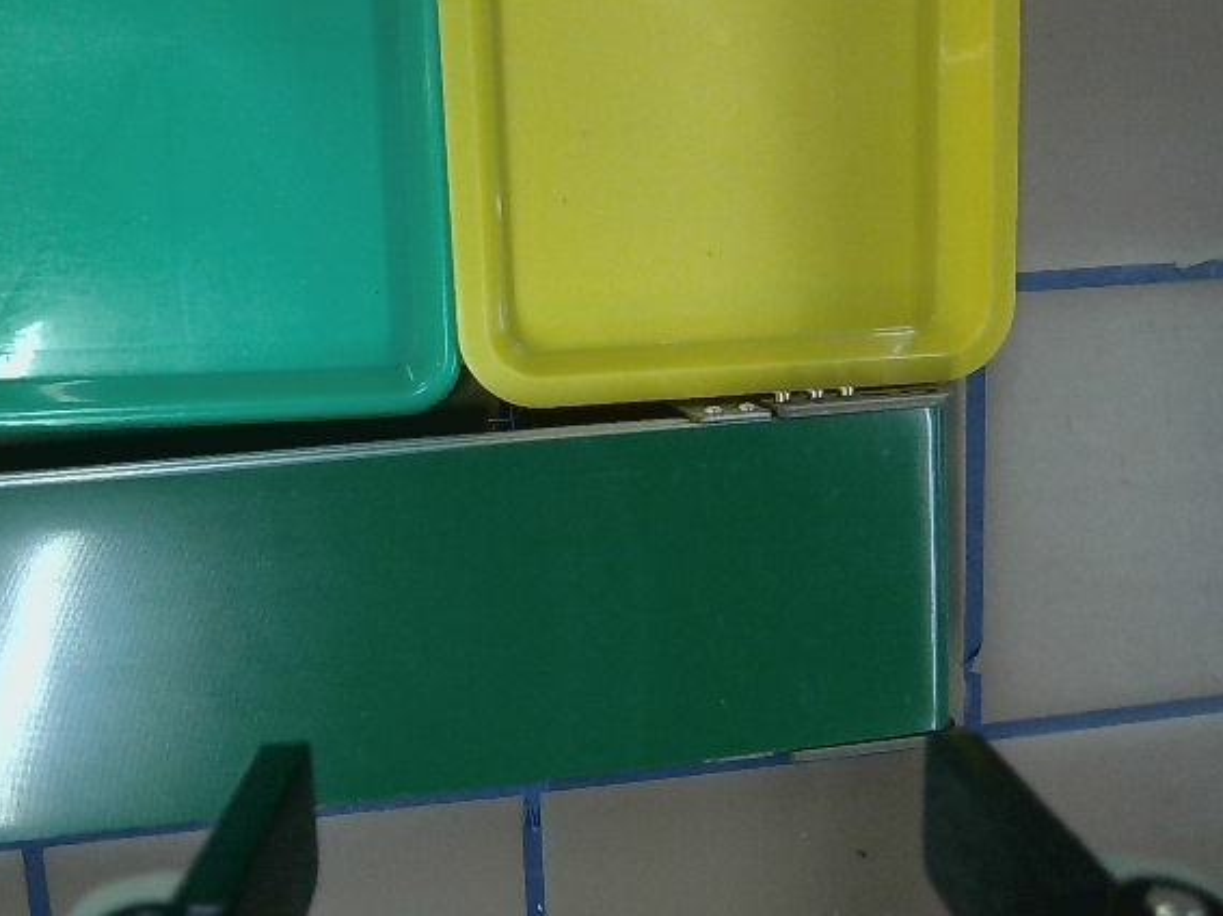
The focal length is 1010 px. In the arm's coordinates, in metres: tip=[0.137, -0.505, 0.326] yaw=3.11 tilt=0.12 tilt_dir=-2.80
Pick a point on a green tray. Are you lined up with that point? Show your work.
Green tray: pixel (148, 100)
Going straight down, the gripper lands at: (501, 496)
Gap right in the image ≈ -0.148 m
Gap up in the image ≈ 0.173 m
Image right, in the arm's axes = (cos(yaw), sin(yaw)) = (cos(3.11), sin(3.11)) = (-1.000, 0.032)
Image up, in the arm's axes = (-sin(yaw), cos(yaw)) = (-0.032, -1.000)
Move = gap right * image right + gap up * image up = -0.148 * (-1.000, 0.032) + 0.173 * (-0.032, -1.000) = (0.142, -0.178) m
Target = tip + move = (0.137, -0.505) + (0.142, -0.178) = (0.279, -0.683) m
Distance to move = sqrt(0.142^2 + (-0.178)^2) = 0.228 m
Lined up (within 0.02 m)? 0.228 >= 0.02, so no
